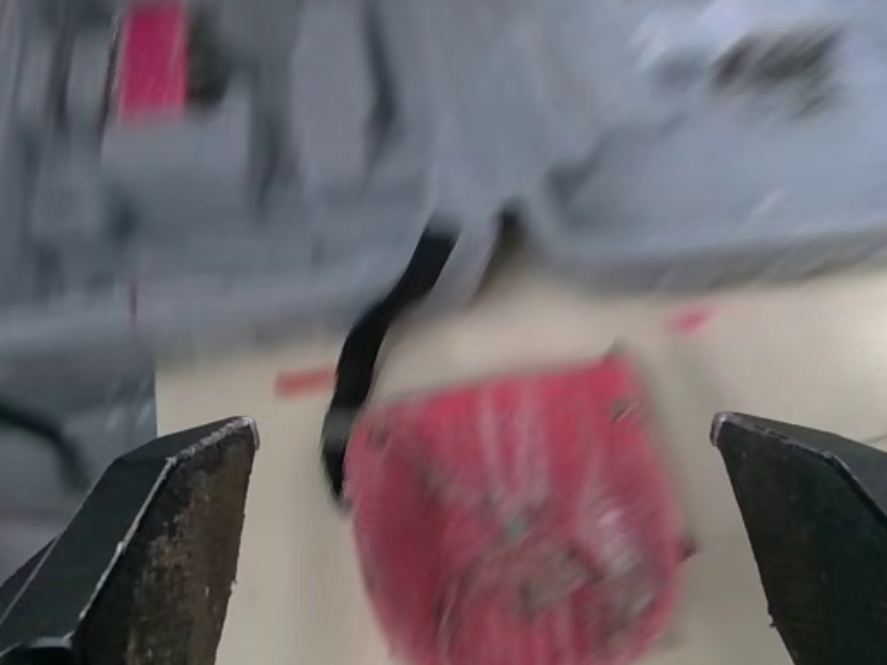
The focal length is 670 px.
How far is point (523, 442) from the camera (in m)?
0.120
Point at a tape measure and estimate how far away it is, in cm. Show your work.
Location: (516, 519)
Opposite edges: (345, 508), (646, 415)
Size in pixels = √((646 − 345)² + (508 − 415)²) = 315 px
True size ≈ 5.7 cm
Distance from the camera = focal length × true size ÷ size in pixels = 670 × 5.7 ÷ 315 = 12.1 cm
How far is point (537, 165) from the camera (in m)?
0.158
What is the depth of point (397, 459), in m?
0.119
